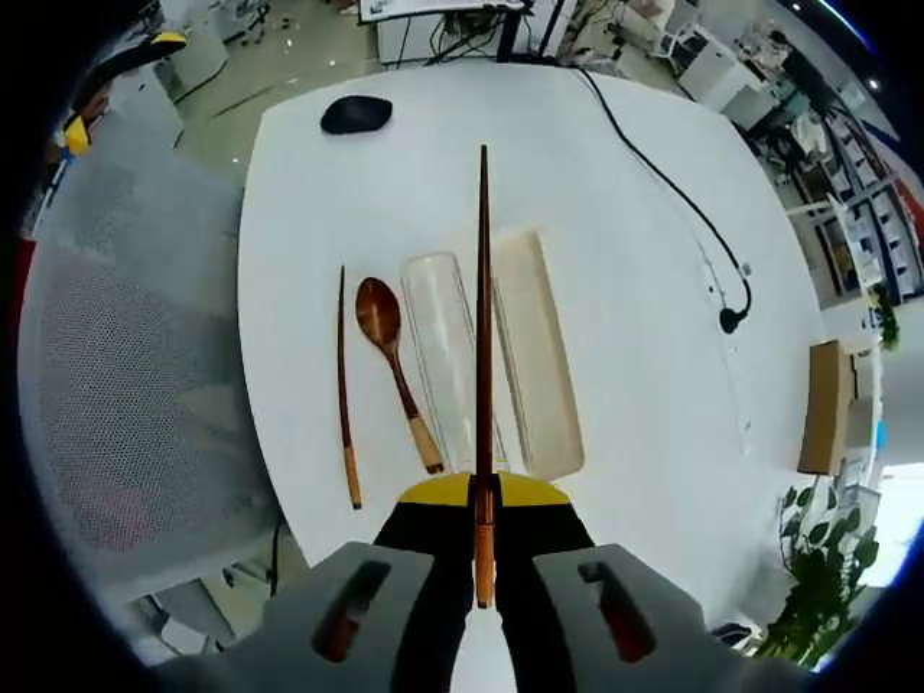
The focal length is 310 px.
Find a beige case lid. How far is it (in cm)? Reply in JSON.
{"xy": [534, 354], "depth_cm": 28.0}
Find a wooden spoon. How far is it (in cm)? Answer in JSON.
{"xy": [393, 361], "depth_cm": 26.7}
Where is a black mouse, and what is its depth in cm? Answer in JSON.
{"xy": [355, 113], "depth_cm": 29.7}
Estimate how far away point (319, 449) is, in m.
0.248
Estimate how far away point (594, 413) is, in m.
0.291
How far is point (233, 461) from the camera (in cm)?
23.2
